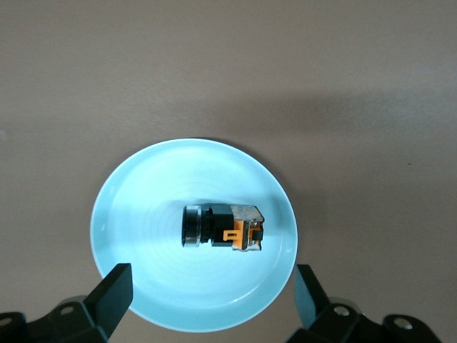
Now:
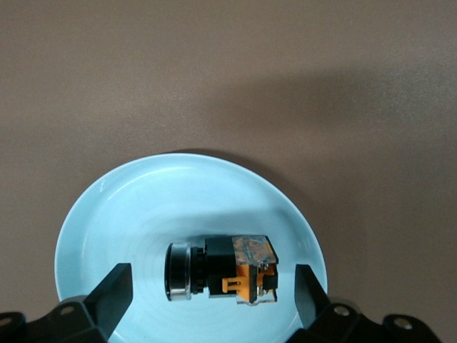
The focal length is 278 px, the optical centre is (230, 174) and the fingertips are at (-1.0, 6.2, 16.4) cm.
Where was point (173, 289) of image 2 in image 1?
[188, 237]
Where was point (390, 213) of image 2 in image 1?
[346, 194]
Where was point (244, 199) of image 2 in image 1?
[241, 177]
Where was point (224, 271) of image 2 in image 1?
[225, 225]
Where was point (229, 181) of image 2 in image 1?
[231, 163]
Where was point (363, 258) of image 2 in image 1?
[324, 226]
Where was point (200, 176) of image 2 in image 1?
[209, 157]
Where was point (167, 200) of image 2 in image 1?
[182, 174]
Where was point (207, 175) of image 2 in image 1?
[215, 157]
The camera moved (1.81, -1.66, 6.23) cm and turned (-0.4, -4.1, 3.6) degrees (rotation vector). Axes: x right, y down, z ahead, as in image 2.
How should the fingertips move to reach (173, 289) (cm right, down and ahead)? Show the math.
In image 1: (188, 237)
Lens distortion: small
With the camera's turn undone = (188, 237) rotated by (0.4, 4.1, -3.6) degrees = (212, 236)
Disparity in y = 236 - 289 = -53 px
Pixels from centre = 236 - 174 = 62 px
Depth = (focal length × move down - pixels from centre × move ahead) / disparity = (278 × (-1.66) - 62 × 6.23) / (-53) = (-461.48 - 386.26) / (-53) = -847.74 / (-53) = 16.0 cm
Right of the camera = (x - centre x) × depth / focal length = (173 - 230) × 16.0 / 278 = -3.3 cm
Down from the camera = (y - centre y) × depth / focal length = (289 - 174) × 16.0 / 278 = 6.6 cm
Offset = (right, down, depth) - fingertips = (-3.3, 6.6, 16.0) - (-1.0, 6.2, 16.4) = (-2.3, 0.4, -0.4) cm
Between the fingers? maybe
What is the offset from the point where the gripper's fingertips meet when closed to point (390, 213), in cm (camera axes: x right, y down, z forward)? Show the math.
In image 1: (346, 194)
Lens distortion: small
With the camera's turn undone = (346, 194) rotated by (0.4, 4.1, -3.6) degrees = (371, 184)
Disparity in y = 184 - 213 = -29 px
Pixels from centre = 184 - 174 = 10 px
Depth = (focal length × move down - pixels from centre × move ahead) / disparity = (278 × (-1.66) - 10 × 6.23) / (-29) = (-461.48 - 62.3) / (-29) = -523.78 / (-29) = 18.1 cm
Right of the camera = (x - centre x) × depth / focal length = (390 - 230) × 18.1 / 278 = 10.4 cm
Down from the camera = (y - centre y) × depth / focal length = (213 - 174) × 18.1 / 278 = 2.5 cm
Offset = (right, down, depth) - fingertips = (10.4, 2.5, 18.1) - (-1.0, 6.2, 16.4) = (11.4, -3.7, 1.7) cm
Between the fingers? no
